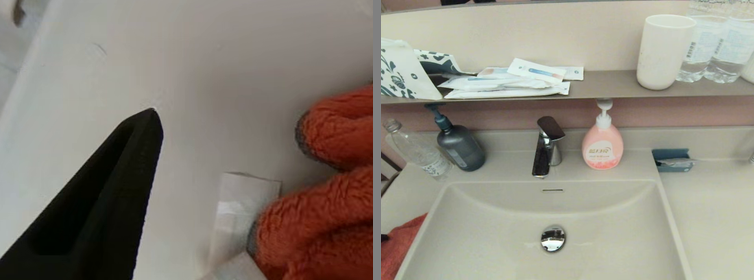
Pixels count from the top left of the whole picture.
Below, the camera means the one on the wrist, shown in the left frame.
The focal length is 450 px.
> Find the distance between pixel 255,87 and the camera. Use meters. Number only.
0.152
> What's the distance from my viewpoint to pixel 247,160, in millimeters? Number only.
155
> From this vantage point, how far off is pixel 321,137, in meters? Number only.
0.128
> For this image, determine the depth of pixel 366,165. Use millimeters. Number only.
124
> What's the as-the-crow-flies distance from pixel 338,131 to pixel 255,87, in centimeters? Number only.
3.8
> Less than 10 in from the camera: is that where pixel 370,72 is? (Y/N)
Y.
